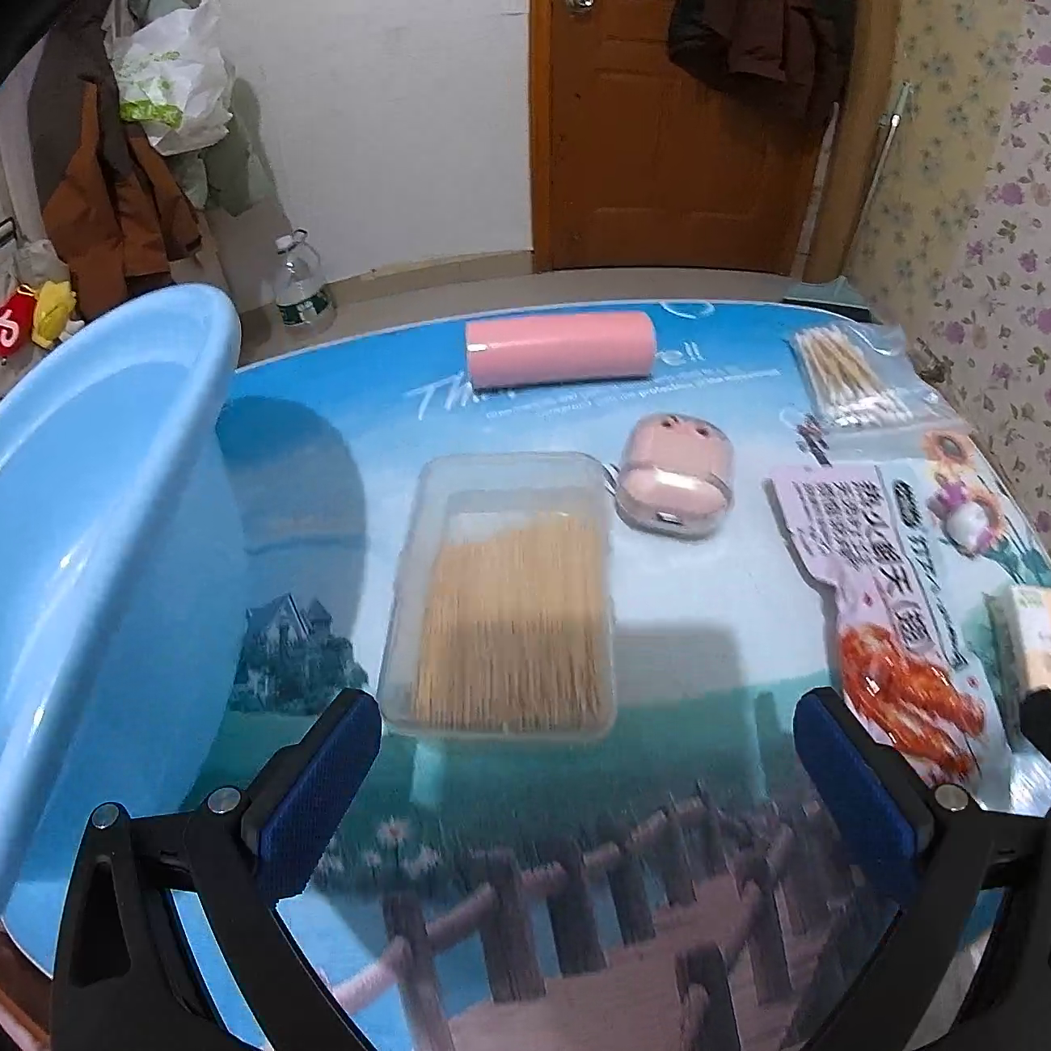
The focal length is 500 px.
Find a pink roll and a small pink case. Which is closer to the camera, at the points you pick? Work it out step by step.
Pink roll: at (532, 348), depth ≈ 20.9 cm
Small pink case: at (676, 469), depth ≈ 16.4 cm
Compare the depths: 16.4 < 20.9
Closer to the camera: small pink case
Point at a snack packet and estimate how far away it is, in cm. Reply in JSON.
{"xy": [918, 691], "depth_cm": 13.5}
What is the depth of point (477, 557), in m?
0.171
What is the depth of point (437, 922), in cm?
10.3
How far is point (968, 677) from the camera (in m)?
0.138
